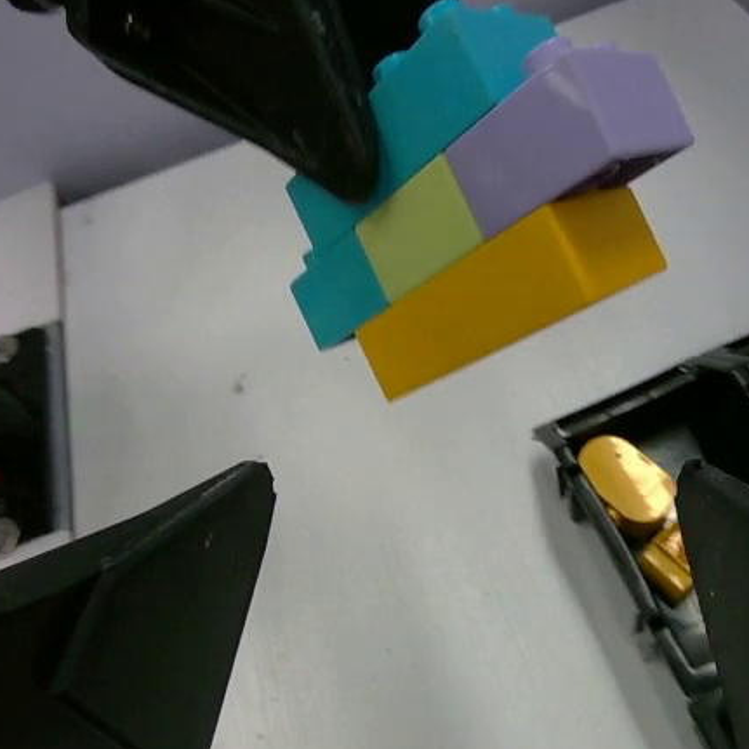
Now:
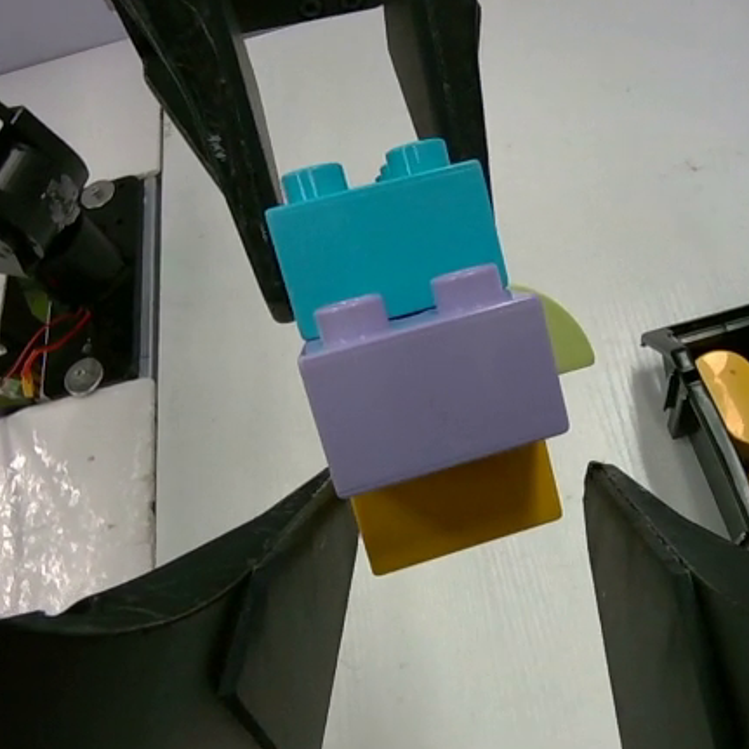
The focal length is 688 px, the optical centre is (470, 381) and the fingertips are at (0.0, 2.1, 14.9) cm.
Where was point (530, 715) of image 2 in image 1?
out of view
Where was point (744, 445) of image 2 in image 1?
[634, 524]
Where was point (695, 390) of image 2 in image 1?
[580, 482]
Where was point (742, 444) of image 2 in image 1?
[632, 523]
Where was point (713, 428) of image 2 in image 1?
[599, 516]
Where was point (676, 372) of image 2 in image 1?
[561, 469]
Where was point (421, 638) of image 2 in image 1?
out of view
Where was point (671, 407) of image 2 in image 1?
[565, 498]
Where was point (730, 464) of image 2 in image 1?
[618, 548]
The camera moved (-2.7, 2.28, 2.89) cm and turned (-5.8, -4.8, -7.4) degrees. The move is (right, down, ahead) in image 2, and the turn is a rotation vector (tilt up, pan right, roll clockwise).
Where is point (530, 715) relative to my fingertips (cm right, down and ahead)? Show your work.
Same point in image 1: out of view, so can't triangulate
Estimated depth ≈ 35.8 cm
Right of the camera = (x − centre x) × depth / focal length = (530 − 470) × 35.8 / 688 = 3.1 cm
Down from the camera = (y − centre y) × depth / focal length = (715 − 381) × 35.8 / 688 = 17.4 cm
From the fingertips = (right, down, depth) − fingertips = (3.1, 17.4, 35.8) − (0.0, 2.1, 14.9) = (3.1, 15.3, 20.9) cm
Between the fingers? no
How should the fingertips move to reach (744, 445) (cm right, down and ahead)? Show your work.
Same point in image 1: (634, 524)
Lens distortion: small
With the camera's turn undone = (634, 524) rotated by (5.8, 4.8, 7.4) degrees = (677, 479)
Disparity in x = 677 − 744 = -67 px
Pixels from centre = 677 − 470 = 207 px
Depth = (focal length × move right − pixels from centre × move ahead) / disparity = (688 × (-2.7) − 207 × 2.89) / (-67) = (-1857.6 − 598.23) / (-67) = -2455.83 / (-67) = 36.7 cm
Right of the camera = (x − centre x) × depth / focal length = (744 − 470) × 36.7 / 688 = 14.6 cm
Down from the camera = (y − centre y) × depth / focal length = (445 − 381) × 36.7 / 688 = 3.4 cm
From the fingertips = (right, down, depth) − fingertips = (14.6, 3.4, 36.7) − (0.0, 2.1, 14.9) = (14.6, 1.3, 21.8) cm
Between the fingers? no
